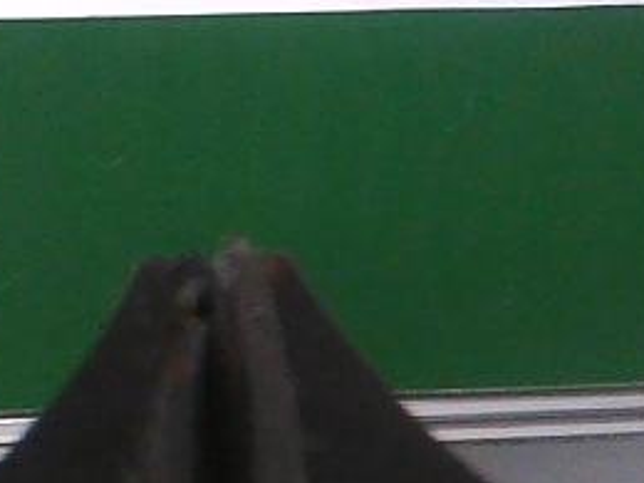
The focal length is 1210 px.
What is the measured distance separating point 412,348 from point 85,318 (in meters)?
0.087

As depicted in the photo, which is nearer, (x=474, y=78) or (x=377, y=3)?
(x=474, y=78)

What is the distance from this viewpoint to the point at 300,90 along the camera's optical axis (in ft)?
1.277

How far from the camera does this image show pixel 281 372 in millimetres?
90

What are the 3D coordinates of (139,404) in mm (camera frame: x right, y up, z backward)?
(-13, -11, -87)

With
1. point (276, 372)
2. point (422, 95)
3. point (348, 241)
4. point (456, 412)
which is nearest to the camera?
point (276, 372)

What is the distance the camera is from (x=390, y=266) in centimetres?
34.9

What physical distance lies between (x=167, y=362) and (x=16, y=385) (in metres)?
0.229

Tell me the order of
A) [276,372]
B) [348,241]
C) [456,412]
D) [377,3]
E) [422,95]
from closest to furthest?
[276,372]
[456,412]
[348,241]
[422,95]
[377,3]

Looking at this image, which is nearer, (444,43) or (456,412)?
(456,412)

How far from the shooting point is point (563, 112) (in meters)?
0.395

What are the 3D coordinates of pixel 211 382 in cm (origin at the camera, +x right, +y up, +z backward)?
(-0.9, -1.2, -10.4)

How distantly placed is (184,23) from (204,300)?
1.014 ft

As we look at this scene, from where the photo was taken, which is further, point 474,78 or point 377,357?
point 474,78

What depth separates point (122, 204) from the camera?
352mm

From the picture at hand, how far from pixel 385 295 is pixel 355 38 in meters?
0.105

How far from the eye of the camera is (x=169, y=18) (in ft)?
1.323

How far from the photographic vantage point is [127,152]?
14.35 inches

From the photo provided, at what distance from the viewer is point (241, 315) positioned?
0.099 m

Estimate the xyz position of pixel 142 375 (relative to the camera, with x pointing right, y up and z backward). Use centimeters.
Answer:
(-1.3, -1.0, -9.1)

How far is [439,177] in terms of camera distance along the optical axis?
1.220ft

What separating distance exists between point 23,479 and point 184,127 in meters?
0.301

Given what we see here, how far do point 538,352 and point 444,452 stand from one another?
26.0 cm
